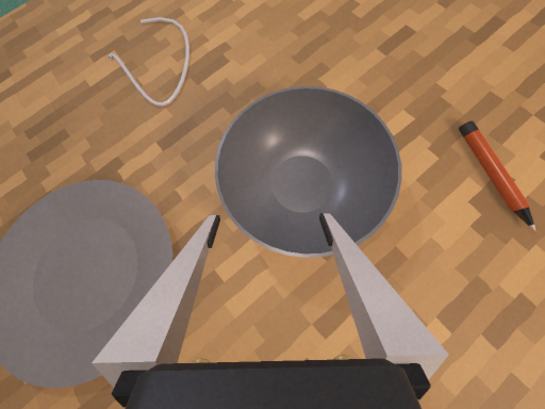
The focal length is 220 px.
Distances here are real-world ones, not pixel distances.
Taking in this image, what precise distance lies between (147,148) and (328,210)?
243 mm

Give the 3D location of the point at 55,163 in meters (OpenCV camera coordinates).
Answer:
(-0.286, -0.054, 0.295)

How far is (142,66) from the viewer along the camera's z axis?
0.329m

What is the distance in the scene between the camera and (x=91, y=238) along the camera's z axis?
26.1 centimetres

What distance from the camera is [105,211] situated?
264mm

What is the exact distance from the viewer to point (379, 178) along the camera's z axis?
22.3 centimetres

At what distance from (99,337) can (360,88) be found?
16.36 inches

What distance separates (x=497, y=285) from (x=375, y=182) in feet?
0.525

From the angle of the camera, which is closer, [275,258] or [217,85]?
[275,258]

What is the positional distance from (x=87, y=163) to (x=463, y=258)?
45.8 centimetres

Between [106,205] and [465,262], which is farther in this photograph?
[106,205]

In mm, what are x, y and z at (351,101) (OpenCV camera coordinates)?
(80, -103, 225)

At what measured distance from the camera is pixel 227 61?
0.321 meters

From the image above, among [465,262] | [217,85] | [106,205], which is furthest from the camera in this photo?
[217,85]

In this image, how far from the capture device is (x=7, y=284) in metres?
0.246

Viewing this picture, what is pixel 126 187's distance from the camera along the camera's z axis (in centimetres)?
26.3

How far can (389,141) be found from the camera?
8.34 inches

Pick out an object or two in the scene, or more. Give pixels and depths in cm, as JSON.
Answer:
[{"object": "bowl", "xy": [307, 169], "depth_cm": 26.5}, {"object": "plate", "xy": [76, 278], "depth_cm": 25.0}, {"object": "marker", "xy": [497, 173], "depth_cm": 24.0}]
